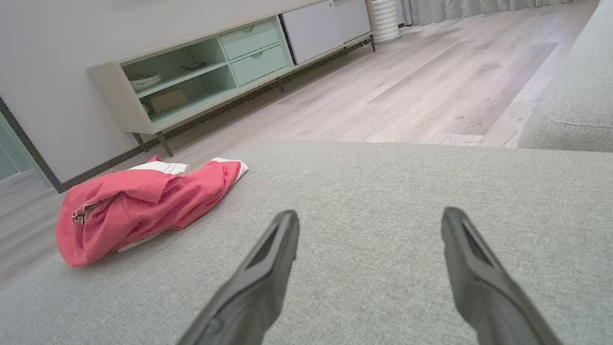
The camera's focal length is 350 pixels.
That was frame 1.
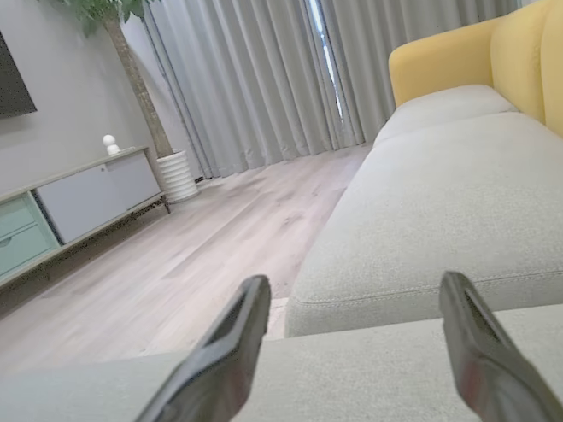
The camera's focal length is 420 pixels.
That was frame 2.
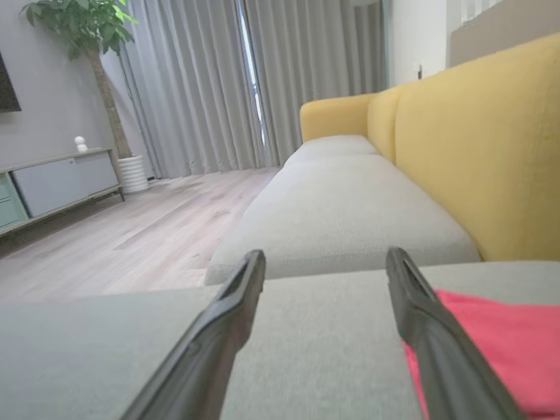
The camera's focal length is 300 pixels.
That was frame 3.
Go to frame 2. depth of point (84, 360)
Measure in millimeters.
1383 mm

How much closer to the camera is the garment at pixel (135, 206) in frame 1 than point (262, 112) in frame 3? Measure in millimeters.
3245 mm

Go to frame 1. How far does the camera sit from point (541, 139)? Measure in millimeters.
432 mm

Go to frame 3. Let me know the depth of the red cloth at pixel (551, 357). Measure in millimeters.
178 mm

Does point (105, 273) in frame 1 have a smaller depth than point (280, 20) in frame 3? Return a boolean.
true

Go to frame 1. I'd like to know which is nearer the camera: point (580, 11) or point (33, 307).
point (33, 307)

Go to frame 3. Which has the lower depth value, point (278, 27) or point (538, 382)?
point (538, 382)

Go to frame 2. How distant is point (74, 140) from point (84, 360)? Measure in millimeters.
2036 mm

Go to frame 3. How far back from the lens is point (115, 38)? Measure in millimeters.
2902 mm

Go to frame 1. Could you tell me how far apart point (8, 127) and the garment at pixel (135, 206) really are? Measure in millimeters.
1909 mm

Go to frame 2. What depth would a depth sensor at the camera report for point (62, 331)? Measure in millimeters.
1678 mm

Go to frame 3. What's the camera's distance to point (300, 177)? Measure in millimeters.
1111 mm

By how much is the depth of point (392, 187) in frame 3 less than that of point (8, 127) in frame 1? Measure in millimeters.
966 mm

